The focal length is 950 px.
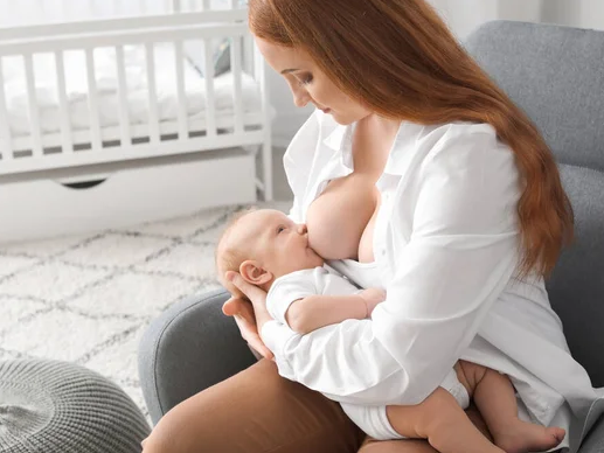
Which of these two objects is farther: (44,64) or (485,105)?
(44,64)

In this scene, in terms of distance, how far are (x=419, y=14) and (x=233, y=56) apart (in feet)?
6.69

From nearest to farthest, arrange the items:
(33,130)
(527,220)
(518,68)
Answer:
(527,220)
(518,68)
(33,130)

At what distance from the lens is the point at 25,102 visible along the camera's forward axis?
10.3ft

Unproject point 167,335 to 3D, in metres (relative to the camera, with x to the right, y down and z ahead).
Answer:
(-0.22, 0.18, 1.52)

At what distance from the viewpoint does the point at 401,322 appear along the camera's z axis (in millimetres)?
1227

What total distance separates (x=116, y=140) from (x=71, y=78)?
272 millimetres

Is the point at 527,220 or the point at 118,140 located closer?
the point at 527,220

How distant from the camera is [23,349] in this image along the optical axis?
2.57m

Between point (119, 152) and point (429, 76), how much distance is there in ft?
6.93

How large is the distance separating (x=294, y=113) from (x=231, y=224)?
2.61 metres

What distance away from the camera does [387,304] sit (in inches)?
49.6

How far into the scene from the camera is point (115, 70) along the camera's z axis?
333 cm

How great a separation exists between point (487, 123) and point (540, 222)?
5.9 inches

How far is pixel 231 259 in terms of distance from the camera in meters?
1.52

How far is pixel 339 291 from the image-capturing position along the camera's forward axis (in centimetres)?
141

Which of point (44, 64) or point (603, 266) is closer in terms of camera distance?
point (603, 266)

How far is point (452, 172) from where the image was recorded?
1230mm

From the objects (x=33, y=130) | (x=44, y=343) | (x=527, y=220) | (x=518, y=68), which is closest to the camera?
(x=527, y=220)

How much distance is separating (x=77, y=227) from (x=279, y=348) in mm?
2083

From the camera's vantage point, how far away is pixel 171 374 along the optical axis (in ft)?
4.99

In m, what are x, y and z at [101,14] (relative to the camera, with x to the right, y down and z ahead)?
(-0.82, -0.87, 3.89)

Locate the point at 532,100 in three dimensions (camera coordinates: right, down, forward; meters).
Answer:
(0.39, -0.21, 1.59)
